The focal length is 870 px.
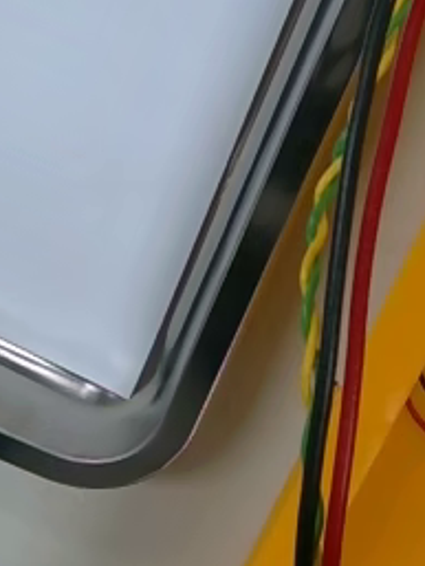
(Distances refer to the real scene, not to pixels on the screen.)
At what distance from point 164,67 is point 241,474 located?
14.3cm

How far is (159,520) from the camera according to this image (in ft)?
1.060

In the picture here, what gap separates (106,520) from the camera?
12.90 inches

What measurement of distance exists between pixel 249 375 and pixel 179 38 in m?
0.112

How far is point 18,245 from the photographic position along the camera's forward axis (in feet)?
0.951

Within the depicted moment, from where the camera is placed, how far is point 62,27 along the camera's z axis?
0.864 feet

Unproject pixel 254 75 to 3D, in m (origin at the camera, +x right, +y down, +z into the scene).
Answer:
(0.013, -0.061, 0.257)

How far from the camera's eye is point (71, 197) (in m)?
0.280

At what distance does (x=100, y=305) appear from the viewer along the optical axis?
0.291 meters

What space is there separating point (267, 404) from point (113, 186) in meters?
0.090

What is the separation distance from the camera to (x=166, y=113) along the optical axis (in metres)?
0.265

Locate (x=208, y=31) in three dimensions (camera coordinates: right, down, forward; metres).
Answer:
(-0.001, -0.073, 0.255)

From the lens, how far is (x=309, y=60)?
23.0 centimetres

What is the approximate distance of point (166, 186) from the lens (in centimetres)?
27.3

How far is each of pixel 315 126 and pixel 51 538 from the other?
0.193 metres

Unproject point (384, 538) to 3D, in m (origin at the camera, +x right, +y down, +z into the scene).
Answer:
(0.060, 0.089, 0.299)

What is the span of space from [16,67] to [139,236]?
0.063m
